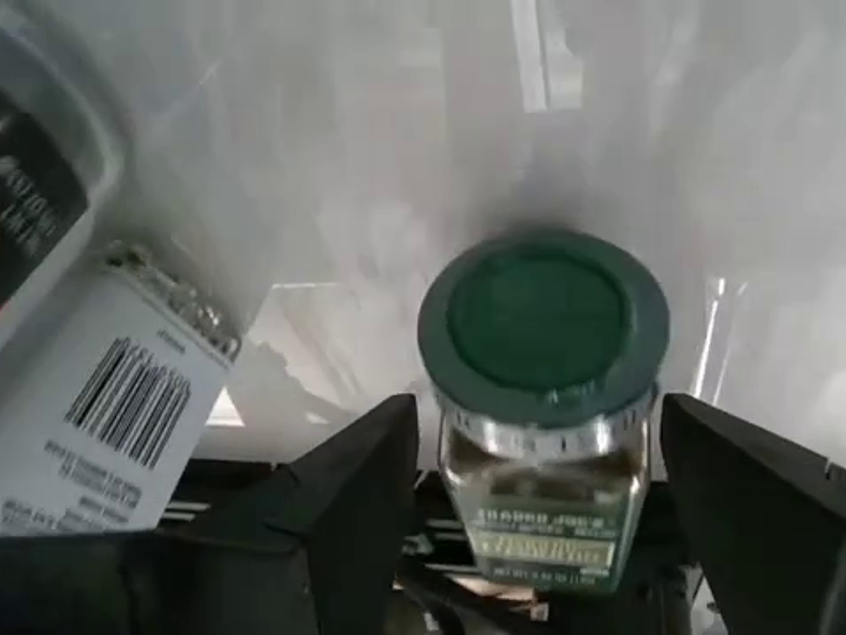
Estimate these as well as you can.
**How far away along the pointing direction is the barcoded jar @ (85, 406) from the gripper fingertips? Tell me briefly.**
About 0.9 centimeters.

**How far am I from the green-lidded spice jar @ (547, 397), measured at the fingertips? Answer in a sentence.**
It measures 2.0 centimeters.

**How far must I translate sideways so my jaws align with the barcoded jar @ (85, 406)? Tell me briefly.**
9.6 centimeters left.

